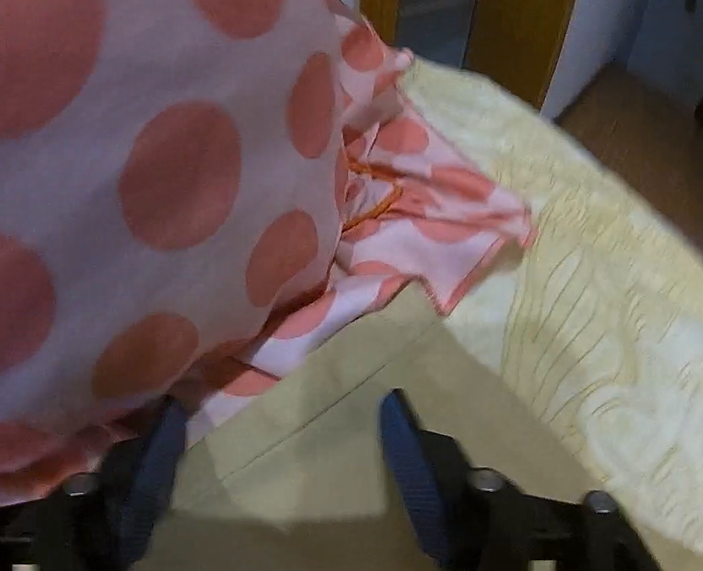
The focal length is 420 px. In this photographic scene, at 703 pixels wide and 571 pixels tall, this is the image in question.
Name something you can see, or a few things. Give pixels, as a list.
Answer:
- pale yellow patterned bedspread [641, 371]

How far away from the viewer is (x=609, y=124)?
1364 millimetres

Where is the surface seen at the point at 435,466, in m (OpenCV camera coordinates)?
(0.020, 0.040, 0.086)

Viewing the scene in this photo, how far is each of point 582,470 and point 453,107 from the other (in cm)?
20.5

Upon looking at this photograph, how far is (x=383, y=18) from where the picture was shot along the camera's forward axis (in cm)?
39.1

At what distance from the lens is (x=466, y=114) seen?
9.04 inches

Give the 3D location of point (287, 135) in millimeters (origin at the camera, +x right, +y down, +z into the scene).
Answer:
(-15, -36, 95)

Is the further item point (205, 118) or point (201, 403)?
point (201, 403)

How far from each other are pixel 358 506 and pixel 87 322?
0.087 metres

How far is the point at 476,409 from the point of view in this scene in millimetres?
127

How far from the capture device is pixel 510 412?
0.128 m

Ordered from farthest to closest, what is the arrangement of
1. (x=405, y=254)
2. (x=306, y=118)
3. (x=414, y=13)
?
(x=414, y=13), (x=405, y=254), (x=306, y=118)

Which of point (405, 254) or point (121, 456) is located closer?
point (121, 456)

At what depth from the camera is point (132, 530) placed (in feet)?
0.215

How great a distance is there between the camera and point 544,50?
993 mm

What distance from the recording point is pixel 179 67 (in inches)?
2.44

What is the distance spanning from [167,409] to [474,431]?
92 mm

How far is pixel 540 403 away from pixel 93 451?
0.484ft
